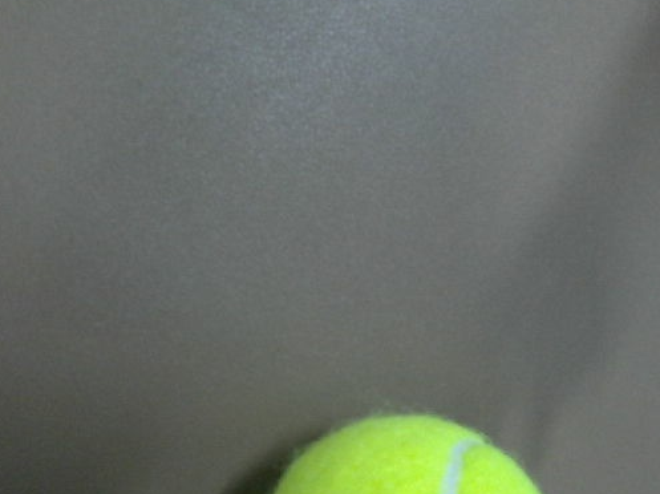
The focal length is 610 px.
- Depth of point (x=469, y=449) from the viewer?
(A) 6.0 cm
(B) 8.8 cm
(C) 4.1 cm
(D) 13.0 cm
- (D) 13.0 cm
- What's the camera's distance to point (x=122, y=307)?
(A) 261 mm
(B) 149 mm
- (B) 149 mm
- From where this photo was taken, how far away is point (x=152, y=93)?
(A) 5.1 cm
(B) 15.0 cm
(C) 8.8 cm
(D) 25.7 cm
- (B) 15.0 cm
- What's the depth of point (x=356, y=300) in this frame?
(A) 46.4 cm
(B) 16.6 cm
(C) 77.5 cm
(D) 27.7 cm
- (B) 16.6 cm
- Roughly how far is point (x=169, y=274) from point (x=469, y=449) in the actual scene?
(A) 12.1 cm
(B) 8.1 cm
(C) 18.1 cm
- (B) 8.1 cm
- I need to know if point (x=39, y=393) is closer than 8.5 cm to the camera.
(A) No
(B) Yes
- (A) No
